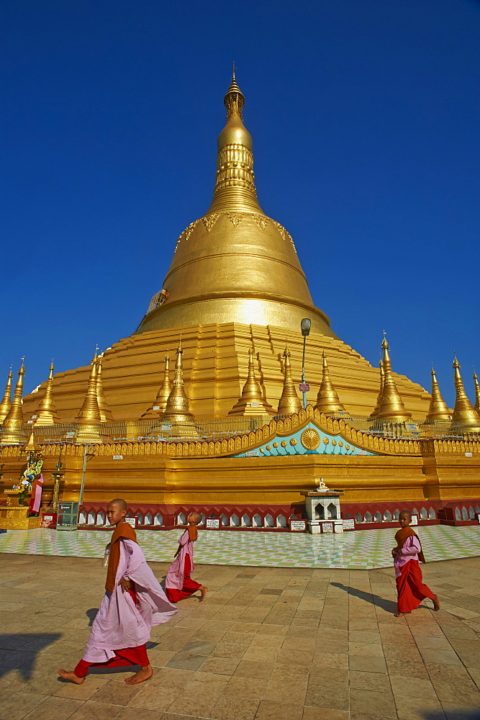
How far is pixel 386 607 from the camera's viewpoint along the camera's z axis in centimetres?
518

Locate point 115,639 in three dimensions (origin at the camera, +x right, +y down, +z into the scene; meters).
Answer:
(-0.97, 2.16, 3.49)

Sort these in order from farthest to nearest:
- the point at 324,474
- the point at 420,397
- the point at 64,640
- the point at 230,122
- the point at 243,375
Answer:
the point at 230,122, the point at 420,397, the point at 243,375, the point at 324,474, the point at 64,640

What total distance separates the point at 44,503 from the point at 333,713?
1381 cm

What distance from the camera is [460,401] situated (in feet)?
64.0

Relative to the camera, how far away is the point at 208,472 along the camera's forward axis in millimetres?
13312

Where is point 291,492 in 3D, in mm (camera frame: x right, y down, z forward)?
(1409, 3592, 12234)

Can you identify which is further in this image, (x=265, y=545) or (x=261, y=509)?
(x=261, y=509)

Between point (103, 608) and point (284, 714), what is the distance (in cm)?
157

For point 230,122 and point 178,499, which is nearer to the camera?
point 178,499

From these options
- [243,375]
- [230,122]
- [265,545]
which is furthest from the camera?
[230,122]

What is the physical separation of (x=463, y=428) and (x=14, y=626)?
1850 centimetres

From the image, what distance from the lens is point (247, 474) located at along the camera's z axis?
12875mm

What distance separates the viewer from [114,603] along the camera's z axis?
357 cm

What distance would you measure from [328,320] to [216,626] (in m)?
27.3

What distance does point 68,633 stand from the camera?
4391 millimetres

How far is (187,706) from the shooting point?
2994mm

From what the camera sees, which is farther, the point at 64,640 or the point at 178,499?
the point at 178,499

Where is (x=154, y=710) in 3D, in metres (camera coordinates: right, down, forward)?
(-0.56, 2.30, 2.96)

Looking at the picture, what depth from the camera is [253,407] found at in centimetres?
1703

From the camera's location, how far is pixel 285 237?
1233 inches

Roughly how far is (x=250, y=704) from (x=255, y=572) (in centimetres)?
428

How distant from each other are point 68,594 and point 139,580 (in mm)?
2886
